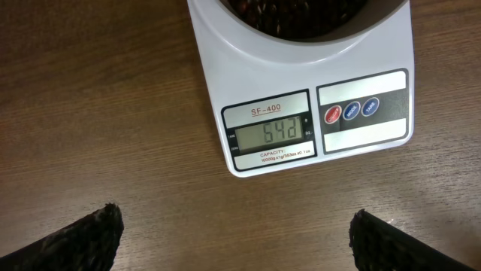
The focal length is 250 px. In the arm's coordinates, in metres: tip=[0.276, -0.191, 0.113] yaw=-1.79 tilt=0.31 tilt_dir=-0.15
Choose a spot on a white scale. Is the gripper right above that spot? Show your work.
White scale: at (313, 100)
Going straight down, the gripper lands at: (242, 158)
Error right in the image ≈ 0.053 m
Error up in the image ≈ 0.047 m
Image right, in the arm's axes = (cos(yaw), sin(yaw)) = (cos(-1.79), sin(-1.79)) = (-0.217, -0.976)
Image up, in the arm's axes = (-sin(yaw), cos(yaw)) = (0.976, -0.217)
Move = error right × image right + error up × image up = 0.053 × (-0.217, -0.976) + 0.047 × (0.976, -0.217) = (0.034, -0.062) m
Goal = tip + move = (0.276, -0.191) + (0.034, -0.062) = (0.310, -0.253) m
Length of the move = √(0.034² + (-0.062)²) = 0.071 m
Lined up (within 0.02 m)? 0.071 ≥ 0.02, so no
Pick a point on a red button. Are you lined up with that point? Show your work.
Red button: at (333, 114)
Going straight down, the gripper lands at: (242, 158)
Error right in the image ≈ 0.071 m
Error up in the image ≈ 0.037 m
Image right, in the arm's axes = (cos(yaw), sin(yaw)) = (cos(-1.79), sin(-1.79)) = (-0.217, -0.976)
Image up, in the arm's axes = (-sin(yaw), cos(yaw)) = (0.976, -0.217)
Move = error right × image right + error up × image up = 0.071 × (-0.217, -0.976) + 0.037 × (0.976, -0.217) = (0.021, -0.077) m
Goal = tip + move = (0.276, -0.191) + (0.021, -0.077) = (0.297, -0.268) m
Length of the move = √(0.021² + (-0.077)²) = 0.080 m
Lined up (within 0.02 m)? 0.080 ≥ 0.02, so no
